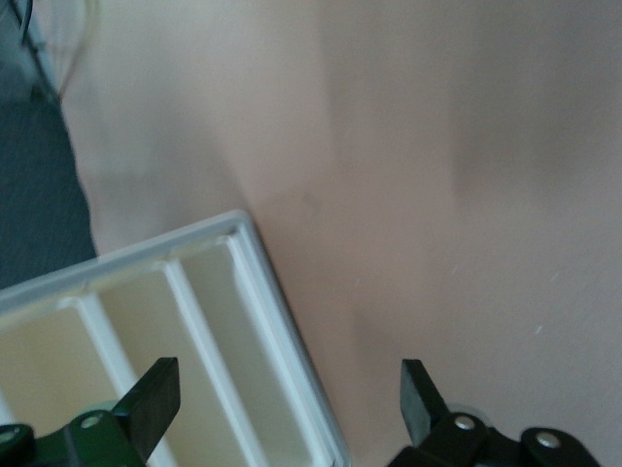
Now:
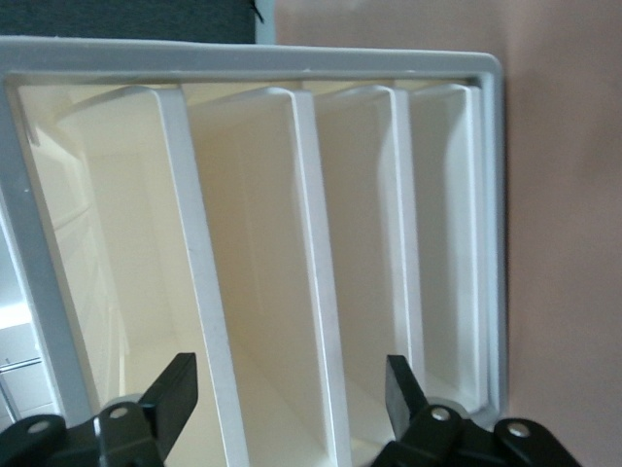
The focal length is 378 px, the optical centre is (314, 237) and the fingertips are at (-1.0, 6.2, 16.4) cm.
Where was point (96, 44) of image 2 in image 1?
out of view
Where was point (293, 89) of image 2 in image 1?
[80, 295]
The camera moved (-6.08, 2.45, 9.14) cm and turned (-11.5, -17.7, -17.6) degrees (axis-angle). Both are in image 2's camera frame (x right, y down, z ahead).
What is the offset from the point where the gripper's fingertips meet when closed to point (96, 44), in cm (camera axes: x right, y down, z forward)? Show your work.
Same point in image 1: out of view, so can't triangulate
Estimated depth ≈ 15.0 cm
Right of the camera = (x − centre x) × depth / focal length = (96 − 314) × 15.0 / 378 = -8.7 cm
Down from the camera = (y − centre y) × depth / focal length = (44 − 237) × 15.0 / 378 = -7.7 cm
From the fingertips = (right, down, depth) − fingertips = (-8.7, -7.7, 15.0) − (-1.0, 6.2, 16.4) = (-7.7, -13.9, -1.4) cm
Between the fingers? no
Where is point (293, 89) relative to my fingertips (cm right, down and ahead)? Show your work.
Same point in image 1: (80, 295)
Lens distortion: small
Without the rotation = (80, 295) rotated by (11.5, 17.7, 17.6) degrees = (223, 169)
Shift in y = 169 − 89 = 80 px
Pixels from centre = 169 − 237 = -68 px
Depth = (focal length × move down − pixels from centre × move ahead) / shift = (378 × 2.45 − (-68) × 9.14) / 80 = (926.1 − (-621.52)) / 80 = 1547.62 / 80 = 19.3 cm
Right of the camera = (x − centre x) × depth / focal length = (293 − 314) × 19.3 / 378 = -1.1 cm
Down from the camera = (y − centre y) × depth / focal length = (89 − 237) × 19.3 / 378 = -7.6 cm
From the fingertips = (right, down, depth) − fingertips = (-1.1, -7.6, 19.3) − (-1.0, 6.2, 16.4) = (-0.1, -13.8, 2.9) cm
Between the fingers? no
